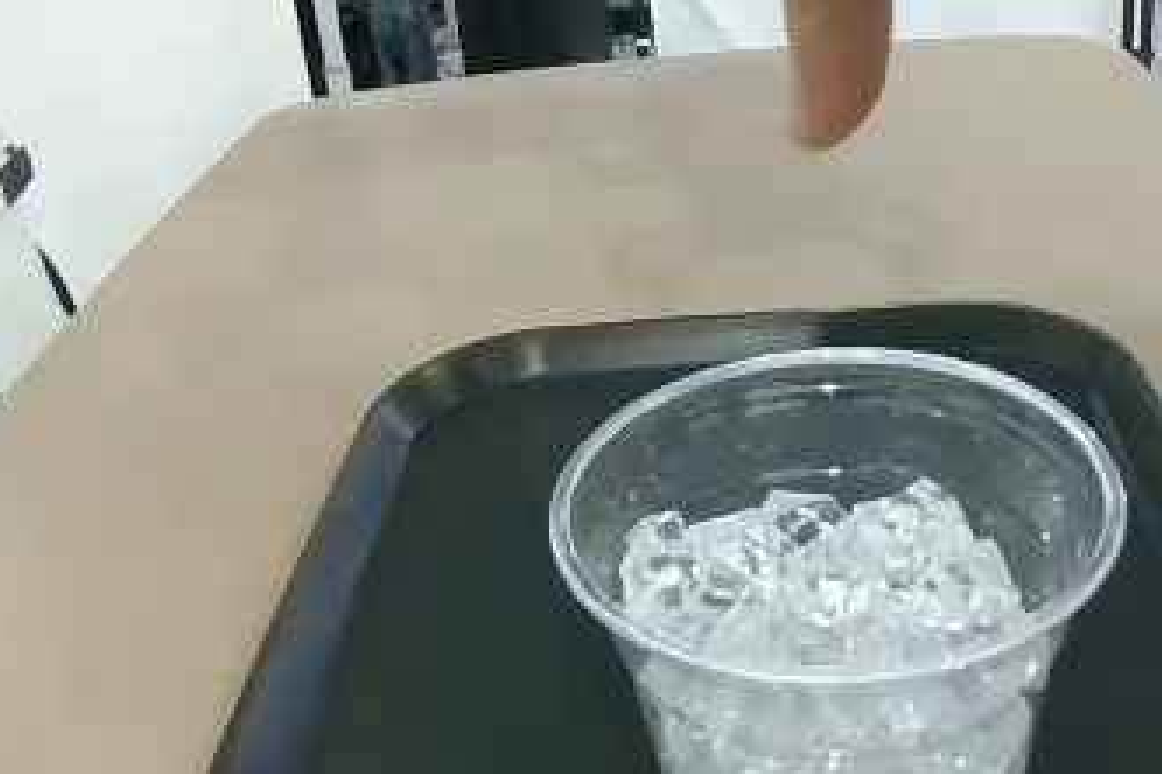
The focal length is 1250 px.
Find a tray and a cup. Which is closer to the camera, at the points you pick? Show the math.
Tray: at (432, 726), depth ≈ 31.2 cm
Cup: at (838, 551), depth ≈ 21.5 cm
Compare the depths: 21.5 < 31.2
Answer: cup
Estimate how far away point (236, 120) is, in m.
1.597
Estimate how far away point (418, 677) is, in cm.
32.8
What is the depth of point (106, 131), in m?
1.580
